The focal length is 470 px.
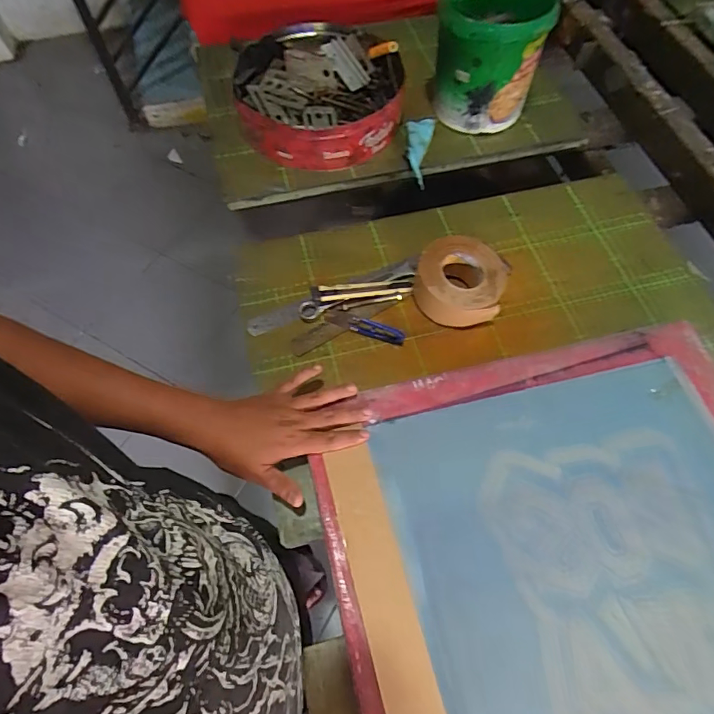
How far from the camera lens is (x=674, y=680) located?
402 mm

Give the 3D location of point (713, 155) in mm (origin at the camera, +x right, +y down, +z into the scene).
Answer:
(508, -287, 670)

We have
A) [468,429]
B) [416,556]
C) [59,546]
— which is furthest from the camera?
[468,429]

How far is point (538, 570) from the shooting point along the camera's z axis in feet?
1.45

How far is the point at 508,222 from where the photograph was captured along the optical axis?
2.189ft

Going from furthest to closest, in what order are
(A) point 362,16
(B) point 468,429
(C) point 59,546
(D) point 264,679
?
(A) point 362,16
(B) point 468,429
(D) point 264,679
(C) point 59,546

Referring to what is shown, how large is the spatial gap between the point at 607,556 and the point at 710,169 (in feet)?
1.89

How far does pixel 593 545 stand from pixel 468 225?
1.412ft

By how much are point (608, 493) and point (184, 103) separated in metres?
2.12

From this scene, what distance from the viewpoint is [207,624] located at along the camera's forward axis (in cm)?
27.4

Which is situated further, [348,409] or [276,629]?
[348,409]

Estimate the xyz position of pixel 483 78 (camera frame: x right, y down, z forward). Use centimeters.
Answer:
(17.8, -39.2, 66.3)

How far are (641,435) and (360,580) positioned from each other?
32.7cm

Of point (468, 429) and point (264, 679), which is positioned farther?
point (468, 429)

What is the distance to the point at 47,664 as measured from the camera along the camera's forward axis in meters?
0.20

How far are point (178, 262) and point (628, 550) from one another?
5.701 ft

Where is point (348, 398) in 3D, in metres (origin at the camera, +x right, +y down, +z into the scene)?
(-0.010, 0.045, 0.514)

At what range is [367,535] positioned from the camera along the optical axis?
18.04 inches

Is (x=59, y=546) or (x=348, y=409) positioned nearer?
(x=59, y=546)

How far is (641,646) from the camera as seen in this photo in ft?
1.36

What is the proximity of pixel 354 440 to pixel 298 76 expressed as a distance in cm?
56.0

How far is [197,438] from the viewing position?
456mm

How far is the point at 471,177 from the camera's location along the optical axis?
0.94 meters
